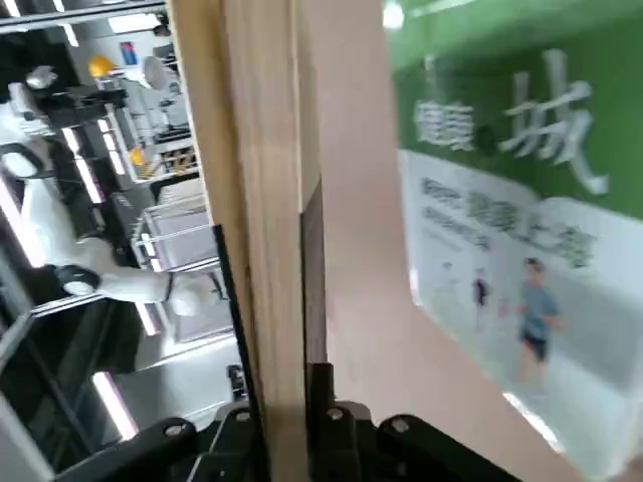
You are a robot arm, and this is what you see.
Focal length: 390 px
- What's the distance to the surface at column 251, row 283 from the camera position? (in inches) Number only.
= 3.5
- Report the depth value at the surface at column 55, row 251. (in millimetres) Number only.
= 984
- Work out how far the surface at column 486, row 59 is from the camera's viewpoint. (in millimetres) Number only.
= 172
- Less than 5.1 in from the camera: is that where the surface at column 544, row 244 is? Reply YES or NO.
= NO
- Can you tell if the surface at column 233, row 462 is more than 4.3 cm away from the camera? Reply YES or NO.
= YES
